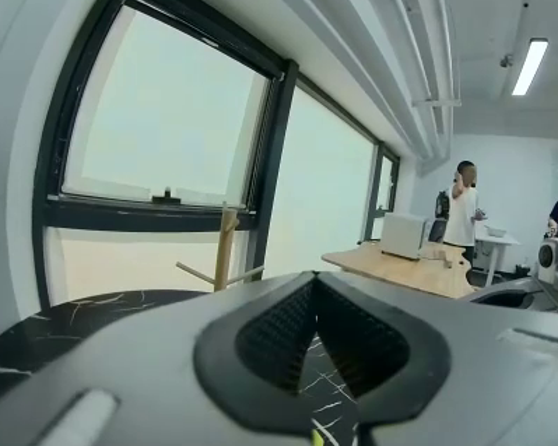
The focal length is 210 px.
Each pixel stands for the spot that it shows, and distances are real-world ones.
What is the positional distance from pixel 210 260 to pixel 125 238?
41.0cm

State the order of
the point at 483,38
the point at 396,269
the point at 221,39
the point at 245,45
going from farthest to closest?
1. the point at 483,38
2. the point at 396,269
3. the point at 245,45
4. the point at 221,39

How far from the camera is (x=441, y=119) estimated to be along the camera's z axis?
65.72 inches

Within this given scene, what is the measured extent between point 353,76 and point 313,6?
46.9 cm

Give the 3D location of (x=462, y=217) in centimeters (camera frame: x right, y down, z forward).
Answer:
(195.9, 4.3, 180.0)

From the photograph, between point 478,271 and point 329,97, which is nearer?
point 329,97

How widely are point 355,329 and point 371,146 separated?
97.41 inches

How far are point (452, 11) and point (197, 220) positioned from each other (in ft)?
10.128

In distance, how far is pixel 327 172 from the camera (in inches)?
63.19

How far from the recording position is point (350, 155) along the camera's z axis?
1.821 meters

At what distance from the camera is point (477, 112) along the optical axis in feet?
7.995

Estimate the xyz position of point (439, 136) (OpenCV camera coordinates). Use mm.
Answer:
(2175, -1092, 2173)

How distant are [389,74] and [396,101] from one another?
0.410 metres

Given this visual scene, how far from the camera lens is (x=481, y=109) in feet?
7.807

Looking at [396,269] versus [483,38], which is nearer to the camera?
[396,269]

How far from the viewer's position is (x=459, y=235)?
184.1 cm

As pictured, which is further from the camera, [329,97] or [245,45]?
[329,97]

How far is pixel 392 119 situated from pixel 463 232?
1494mm

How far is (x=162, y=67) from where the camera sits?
64.8cm

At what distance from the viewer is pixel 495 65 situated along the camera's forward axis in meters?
1.466

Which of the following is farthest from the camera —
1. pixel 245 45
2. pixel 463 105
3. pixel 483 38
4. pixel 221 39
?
pixel 463 105

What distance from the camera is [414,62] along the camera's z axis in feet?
2.901

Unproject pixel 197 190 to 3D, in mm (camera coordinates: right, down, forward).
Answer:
(-372, -136, 948)
